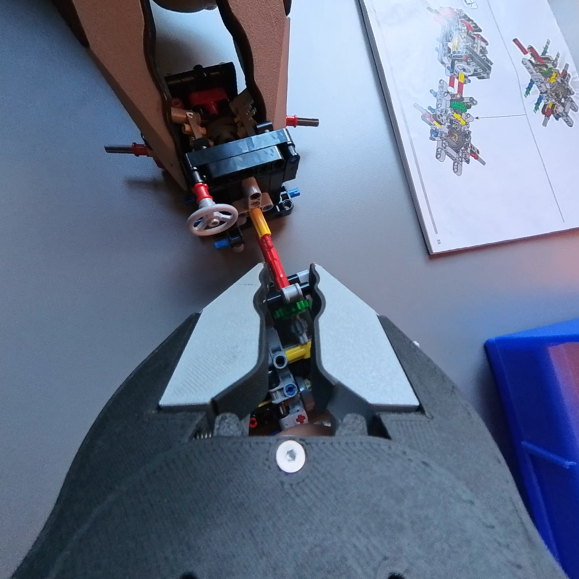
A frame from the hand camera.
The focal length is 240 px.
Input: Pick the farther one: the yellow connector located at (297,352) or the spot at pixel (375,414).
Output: the yellow connector located at (297,352)
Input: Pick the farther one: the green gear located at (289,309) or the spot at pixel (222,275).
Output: the spot at pixel (222,275)
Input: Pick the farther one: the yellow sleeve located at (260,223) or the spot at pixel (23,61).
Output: the spot at pixel (23,61)
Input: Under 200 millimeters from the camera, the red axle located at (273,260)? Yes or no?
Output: yes
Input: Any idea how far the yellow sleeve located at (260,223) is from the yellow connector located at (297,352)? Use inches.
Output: 2.9 inches
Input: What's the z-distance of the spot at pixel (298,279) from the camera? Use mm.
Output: 147 millimeters
